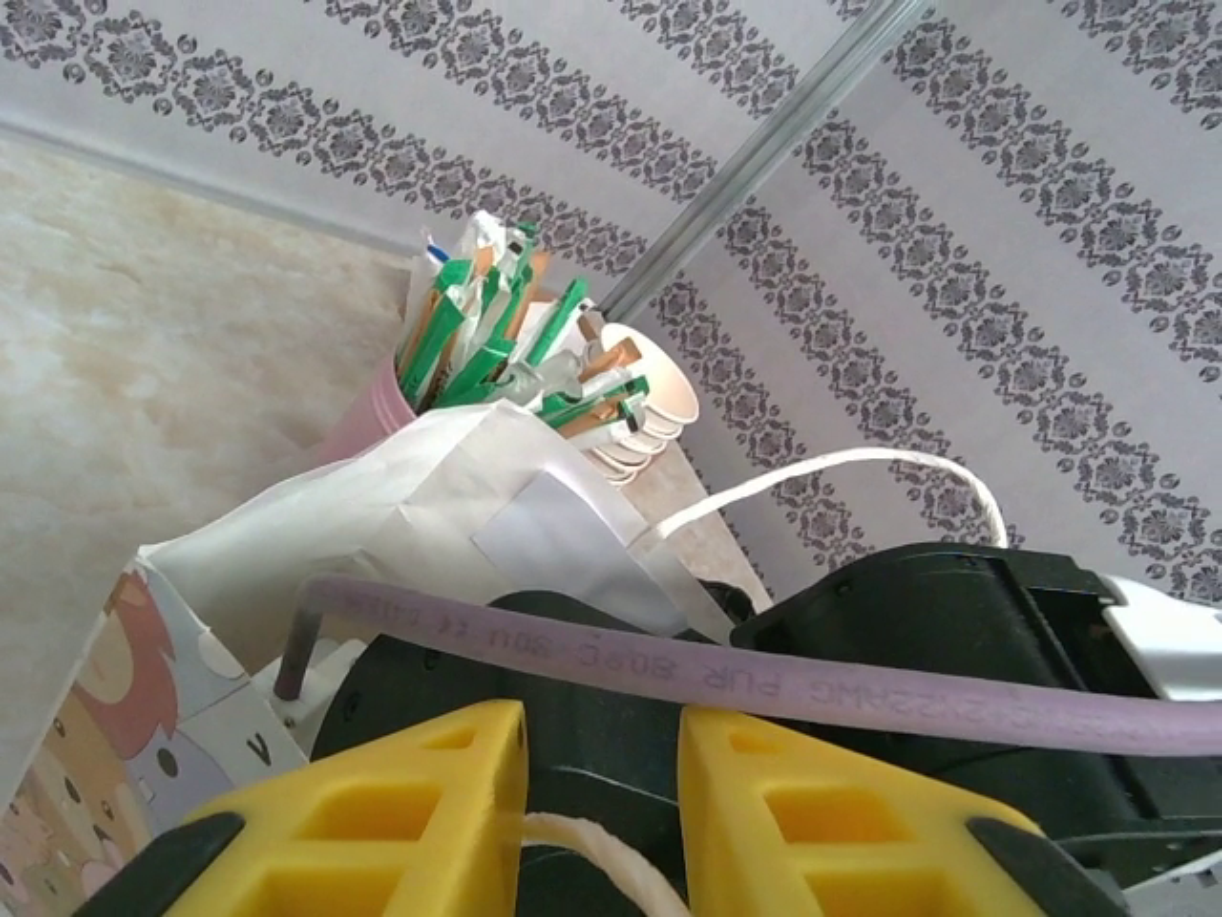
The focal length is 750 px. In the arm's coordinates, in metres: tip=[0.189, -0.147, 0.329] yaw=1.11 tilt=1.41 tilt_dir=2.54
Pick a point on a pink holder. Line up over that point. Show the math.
Pink holder: pixel (379, 411)
Going straight down, the gripper lands at: (604, 739)
Offset right in the picture ≈ -0.004 m
Offset up in the picture ≈ 0.268 m
Picture right, in the arm's axes = (cos(yaw), sin(yaw)) = (cos(1.11), sin(1.11)) = (0.445, 0.896)
Picture up, in the arm's axes = (-sin(yaw), cos(yaw)) = (-0.896, 0.445)
Move = offset right × picture right + offset up × picture up = -0.004 × (0.445, 0.896) + 0.268 × (-0.896, 0.445) = (-0.242, 0.116) m
Target = tip + move = (0.189, -0.147) + (-0.242, 0.116) = (-0.053, -0.031) m
Distance to move = √((-0.242)² + 0.116²) = 0.268 m
Lined up before moving (within 0.02 m)? 0.268 ≥ 0.02, so no
